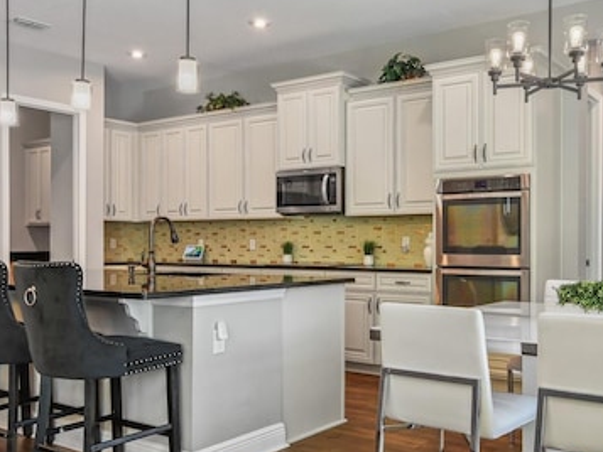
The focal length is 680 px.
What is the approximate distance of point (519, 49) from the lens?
120 inches

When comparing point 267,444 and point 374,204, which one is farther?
point 374,204

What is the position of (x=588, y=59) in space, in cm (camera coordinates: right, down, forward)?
(138, -80, 317)

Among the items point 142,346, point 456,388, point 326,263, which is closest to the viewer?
point 456,388

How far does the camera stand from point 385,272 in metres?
5.52

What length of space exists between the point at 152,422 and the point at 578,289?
2054 millimetres

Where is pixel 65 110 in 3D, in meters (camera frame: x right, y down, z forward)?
(-2.28, -1.12, 6.83)

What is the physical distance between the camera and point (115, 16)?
5582 millimetres

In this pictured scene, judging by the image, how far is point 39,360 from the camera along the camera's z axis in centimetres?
294

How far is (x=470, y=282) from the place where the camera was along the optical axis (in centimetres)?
494

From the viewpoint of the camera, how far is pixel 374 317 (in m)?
5.54

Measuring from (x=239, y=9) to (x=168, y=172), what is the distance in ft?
8.69

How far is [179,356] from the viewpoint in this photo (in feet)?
10.3

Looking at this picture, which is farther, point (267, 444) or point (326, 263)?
point (326, 263)

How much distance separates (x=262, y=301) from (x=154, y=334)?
1.81ft

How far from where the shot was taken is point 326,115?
19.5ft

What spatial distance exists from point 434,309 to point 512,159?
104 inches

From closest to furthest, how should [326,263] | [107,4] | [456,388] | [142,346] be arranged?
[456,388] < [142,346] < [107,4] < [326,263]

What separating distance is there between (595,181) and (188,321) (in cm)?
417

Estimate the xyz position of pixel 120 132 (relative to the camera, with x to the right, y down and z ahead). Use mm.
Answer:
(-1969, -1028, 7676)

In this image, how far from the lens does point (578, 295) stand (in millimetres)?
2666

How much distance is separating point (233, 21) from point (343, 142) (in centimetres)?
135

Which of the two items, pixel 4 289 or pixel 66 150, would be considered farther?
pixel 66 150
